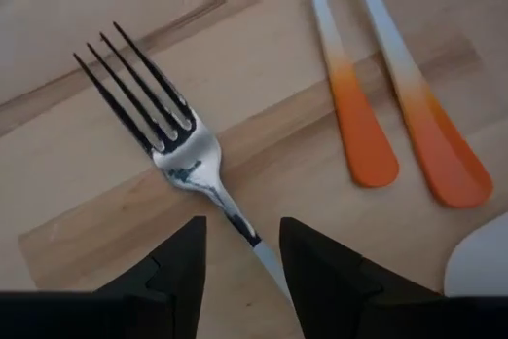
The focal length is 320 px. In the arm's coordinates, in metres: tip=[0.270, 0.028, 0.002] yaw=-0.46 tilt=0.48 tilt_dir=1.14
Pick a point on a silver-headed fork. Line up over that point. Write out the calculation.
Silver-headed fork: pixel (182, 160)
Going straight down, the gripper lands at: (244, 231)
Offset right in the picture ≈ -0.025 m
Offset up in the picture ≈ 0.029 m
Picture right, in the arm's axes = (cos(yaw), sin(yaw)) = (cos(-0.46), sin(-0.46)) = (0.896, -0.444)
Picture up, in the arm's axes = (-sin(yaw), cos(yaw)) = (0.444, 0.896)
Move = offset right × picture right + offset up × picture up = -0.025 × (0.896, -0.444) + 0.029 × (0.444, 0.896) = (-0.010, 0.037) m
New position = tip + move = (0.270, 0.028) + (-0.010, 0.037) = (0.260, 0.065) m
Length of the move = √((-0.010)² + 0.037²) = 0.038 m
Lined up before moving (within 0.02 m)? 0.038 ≥ 0.02, so no
